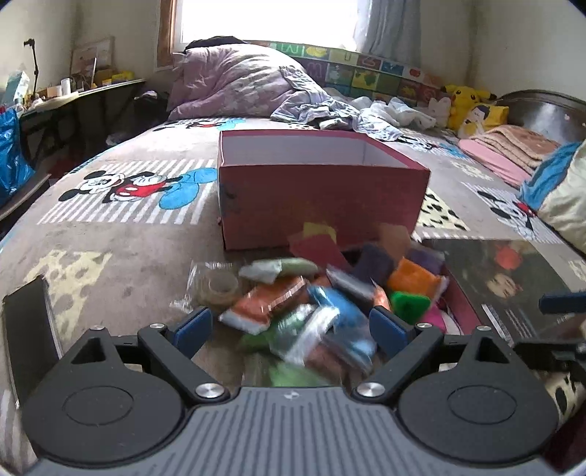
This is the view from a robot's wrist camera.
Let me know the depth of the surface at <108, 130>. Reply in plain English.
1527 mm.
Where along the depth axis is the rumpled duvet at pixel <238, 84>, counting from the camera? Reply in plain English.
I'd say 1062 mm.
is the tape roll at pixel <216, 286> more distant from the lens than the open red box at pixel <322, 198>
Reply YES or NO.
NO
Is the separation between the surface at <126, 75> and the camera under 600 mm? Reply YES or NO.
NO
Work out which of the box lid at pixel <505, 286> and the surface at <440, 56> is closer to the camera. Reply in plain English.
The box lid at pixel <505, 286> is nearer.
